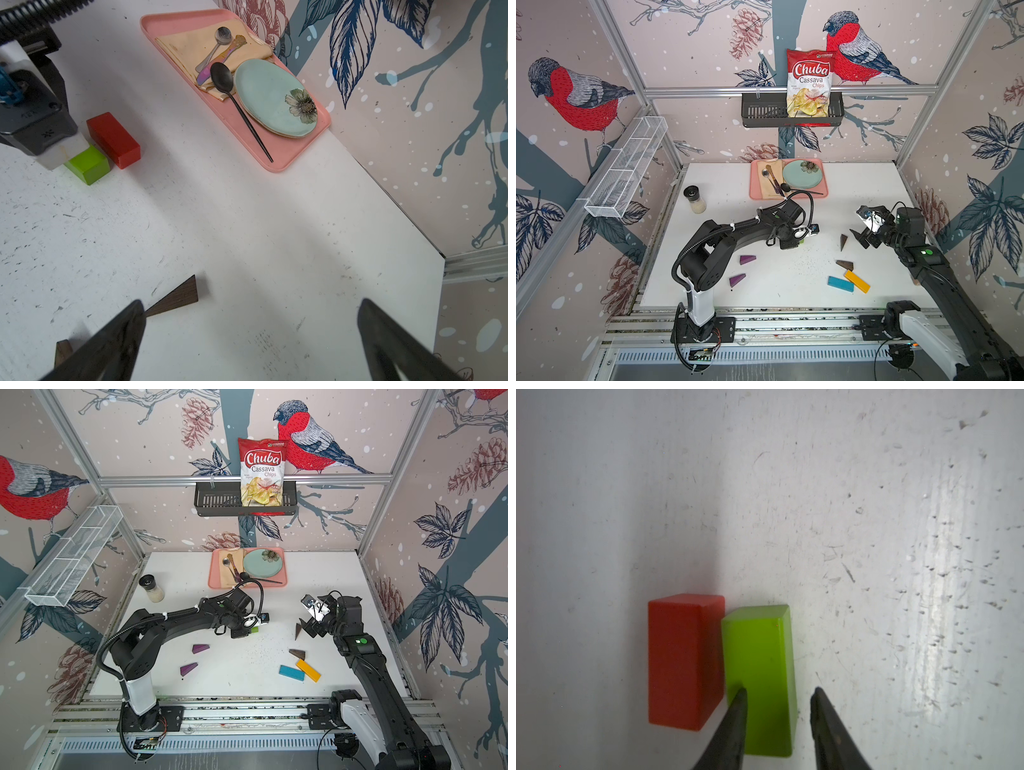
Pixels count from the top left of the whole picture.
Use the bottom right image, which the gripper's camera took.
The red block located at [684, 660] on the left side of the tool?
Yes.

